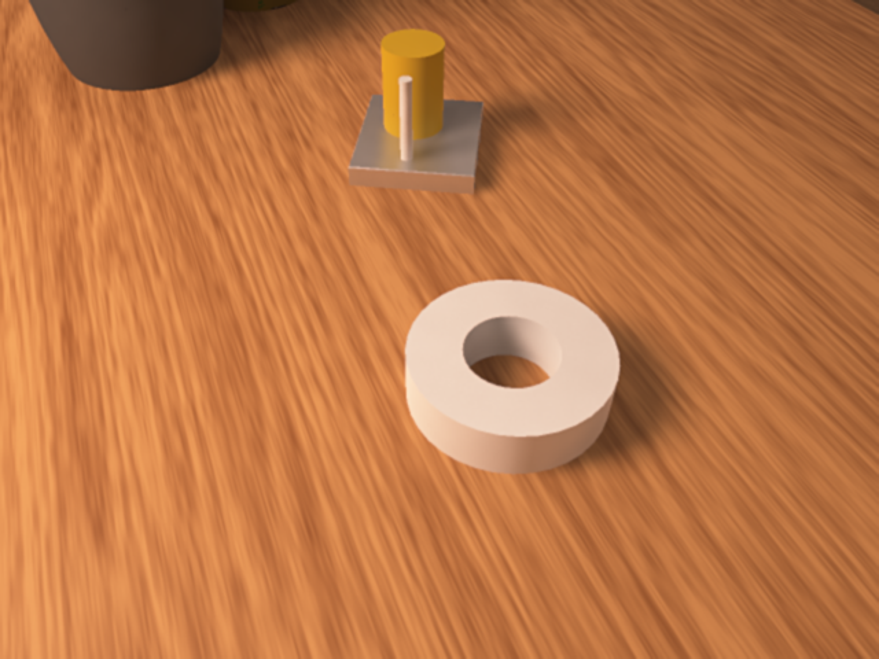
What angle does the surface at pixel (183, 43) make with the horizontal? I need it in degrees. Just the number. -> 80
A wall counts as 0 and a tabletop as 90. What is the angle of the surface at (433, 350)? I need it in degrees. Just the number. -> 90
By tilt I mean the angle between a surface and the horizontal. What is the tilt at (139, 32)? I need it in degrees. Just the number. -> 83
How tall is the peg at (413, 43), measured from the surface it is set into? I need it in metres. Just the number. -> 0.039
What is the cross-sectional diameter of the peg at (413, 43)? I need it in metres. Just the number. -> 0.028
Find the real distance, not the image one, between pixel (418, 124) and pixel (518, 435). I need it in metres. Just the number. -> 0.178
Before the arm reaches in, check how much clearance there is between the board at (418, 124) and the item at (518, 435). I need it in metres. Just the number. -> 0.079
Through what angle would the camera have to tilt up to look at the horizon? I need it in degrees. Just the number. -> 45
